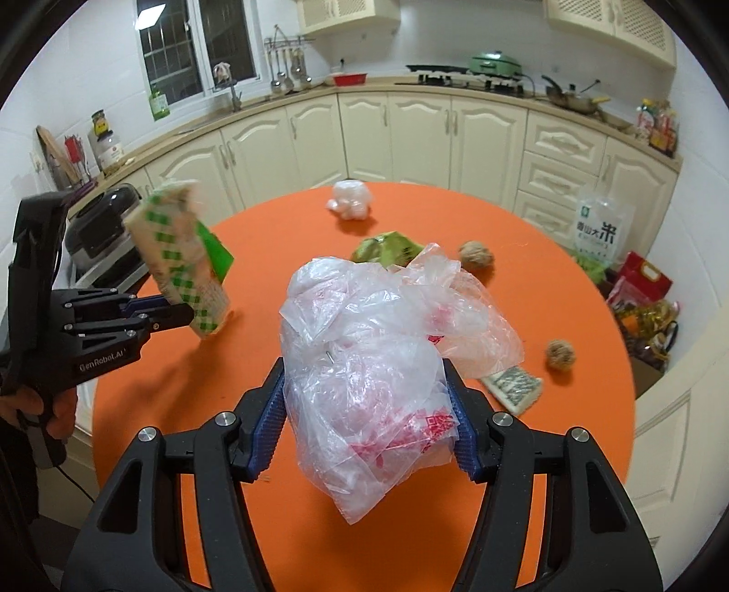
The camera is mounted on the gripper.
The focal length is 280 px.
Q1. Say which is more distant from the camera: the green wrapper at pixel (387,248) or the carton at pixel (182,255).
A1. green wrapper

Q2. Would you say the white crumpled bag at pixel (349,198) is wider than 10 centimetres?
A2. No.

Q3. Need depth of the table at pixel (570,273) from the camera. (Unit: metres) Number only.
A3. 0.223

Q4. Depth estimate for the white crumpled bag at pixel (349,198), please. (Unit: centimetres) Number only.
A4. 30.1

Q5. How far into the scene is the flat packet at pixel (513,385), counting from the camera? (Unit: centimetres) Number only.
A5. 15.2

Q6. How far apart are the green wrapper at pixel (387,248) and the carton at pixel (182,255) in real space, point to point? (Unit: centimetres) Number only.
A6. 15.7

